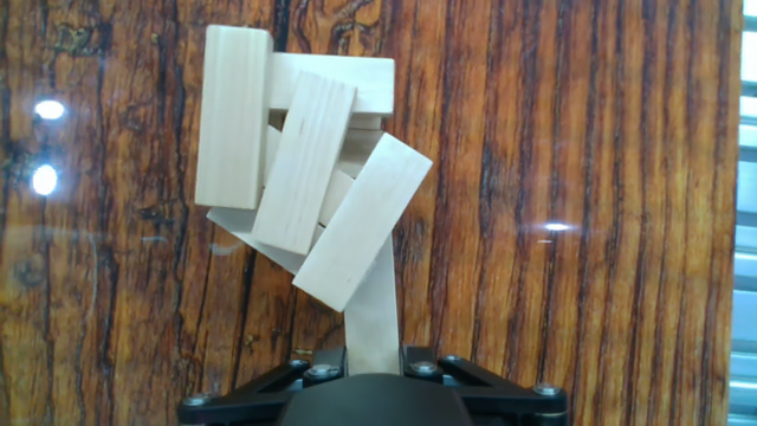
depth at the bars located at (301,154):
227 mm
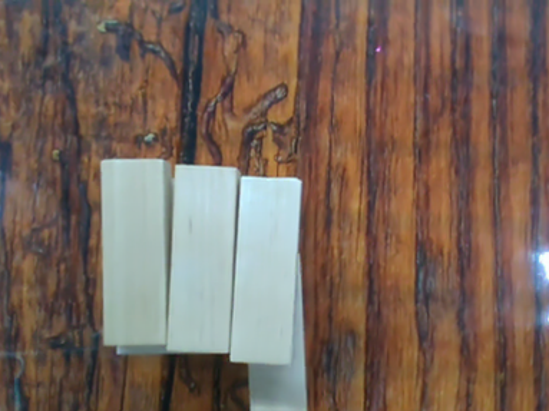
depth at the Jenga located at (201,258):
258 mm
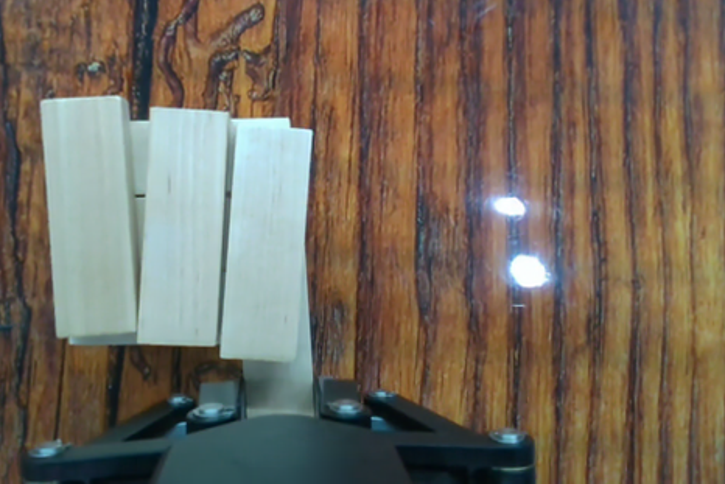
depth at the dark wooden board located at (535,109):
322 mm
